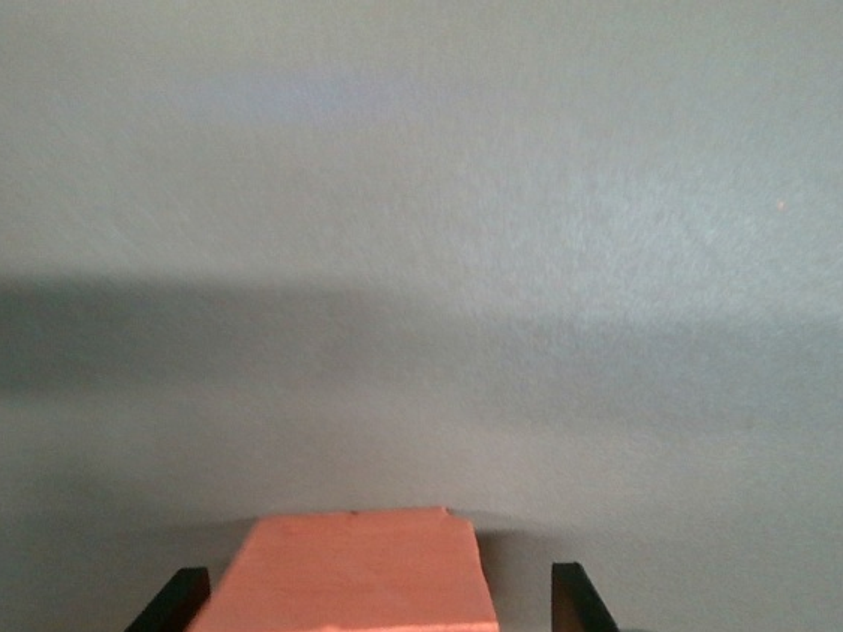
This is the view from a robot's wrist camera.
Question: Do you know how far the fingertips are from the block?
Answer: 5.2 cm.

